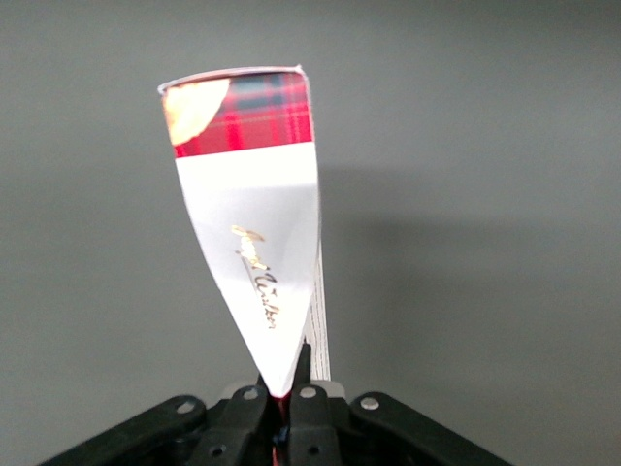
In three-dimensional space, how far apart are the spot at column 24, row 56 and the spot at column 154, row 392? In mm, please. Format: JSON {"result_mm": 437}
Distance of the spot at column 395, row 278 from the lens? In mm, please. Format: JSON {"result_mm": 459}
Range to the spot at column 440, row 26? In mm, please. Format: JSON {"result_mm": 389}
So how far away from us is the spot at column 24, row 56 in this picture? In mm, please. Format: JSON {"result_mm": 415}
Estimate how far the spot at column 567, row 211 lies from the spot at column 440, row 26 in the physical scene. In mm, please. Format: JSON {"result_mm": 251}
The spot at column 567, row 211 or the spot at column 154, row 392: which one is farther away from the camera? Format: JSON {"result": "spot at column 154, row 392"}
